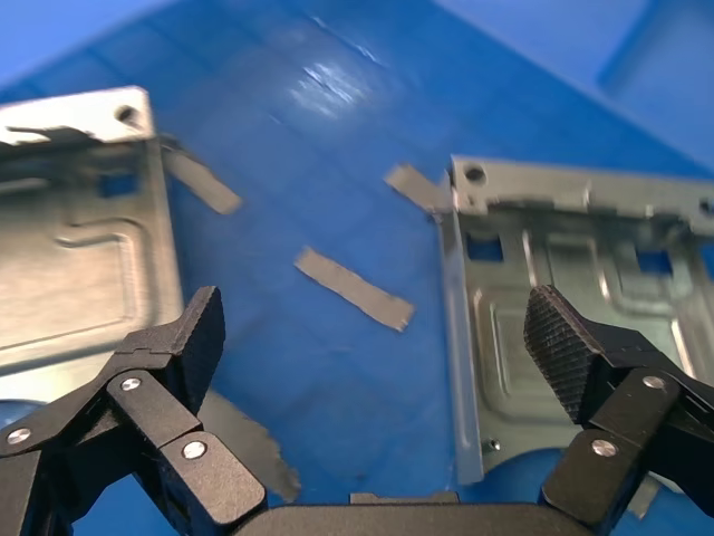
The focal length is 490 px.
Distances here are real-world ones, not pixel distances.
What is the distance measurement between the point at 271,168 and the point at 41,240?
131mm

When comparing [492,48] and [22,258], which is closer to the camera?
[22,258]

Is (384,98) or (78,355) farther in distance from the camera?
(384,98)

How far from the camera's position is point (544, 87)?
355 millimetres

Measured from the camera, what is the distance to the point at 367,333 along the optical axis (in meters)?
0.261

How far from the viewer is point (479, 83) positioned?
0.349 metres

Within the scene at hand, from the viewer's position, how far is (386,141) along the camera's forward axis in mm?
318

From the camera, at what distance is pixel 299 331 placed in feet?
0.843

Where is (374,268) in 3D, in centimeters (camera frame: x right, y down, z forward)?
(1.0, 0.0, 27.7)

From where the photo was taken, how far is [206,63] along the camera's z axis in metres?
0.328

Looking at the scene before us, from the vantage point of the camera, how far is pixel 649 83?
0.359m

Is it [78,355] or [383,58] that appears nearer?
[78,355]

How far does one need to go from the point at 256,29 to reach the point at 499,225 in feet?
0.724

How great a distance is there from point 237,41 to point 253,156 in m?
0.097

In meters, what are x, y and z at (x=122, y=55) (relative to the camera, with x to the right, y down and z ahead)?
(-0.159, -0.144, 0.325)

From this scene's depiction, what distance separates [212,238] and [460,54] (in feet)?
0.739

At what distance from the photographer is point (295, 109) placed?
319 mm

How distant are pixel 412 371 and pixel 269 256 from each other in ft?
0.331

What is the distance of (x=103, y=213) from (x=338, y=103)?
0.533 ft

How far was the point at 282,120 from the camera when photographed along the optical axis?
0.315 metres

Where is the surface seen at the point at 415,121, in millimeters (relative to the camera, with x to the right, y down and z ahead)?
(39, -98, 328)
